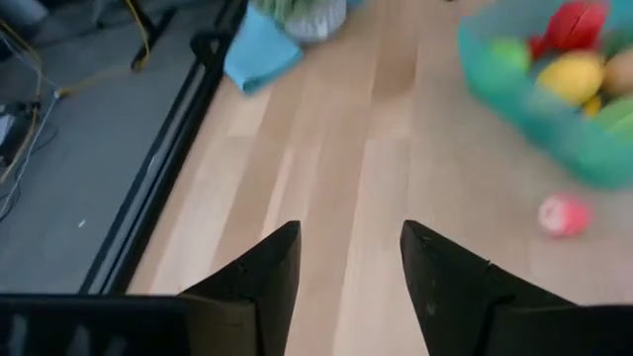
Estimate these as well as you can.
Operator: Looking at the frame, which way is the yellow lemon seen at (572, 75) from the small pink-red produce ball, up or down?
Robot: up
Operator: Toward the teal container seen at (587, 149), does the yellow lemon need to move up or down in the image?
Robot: down
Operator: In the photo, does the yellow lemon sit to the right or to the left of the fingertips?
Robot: right
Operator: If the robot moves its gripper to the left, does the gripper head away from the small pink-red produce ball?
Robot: yes
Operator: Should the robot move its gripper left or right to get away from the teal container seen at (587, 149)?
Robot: left
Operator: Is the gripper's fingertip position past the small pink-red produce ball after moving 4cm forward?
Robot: no
